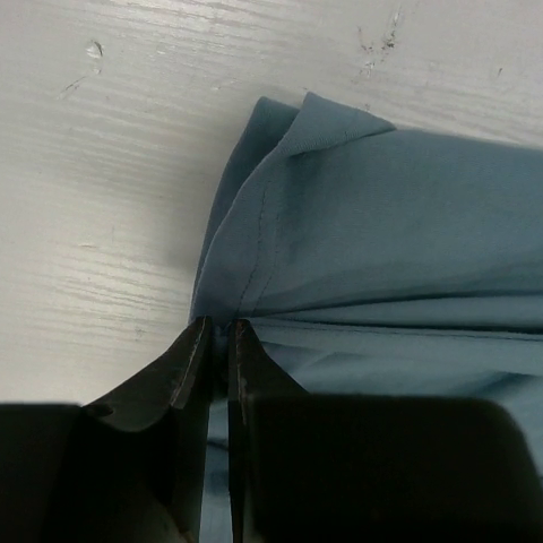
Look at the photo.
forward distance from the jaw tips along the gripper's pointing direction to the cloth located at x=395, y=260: 1.3in
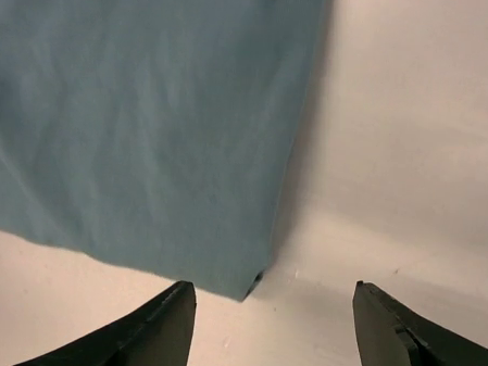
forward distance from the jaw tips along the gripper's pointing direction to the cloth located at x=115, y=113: 3.8in
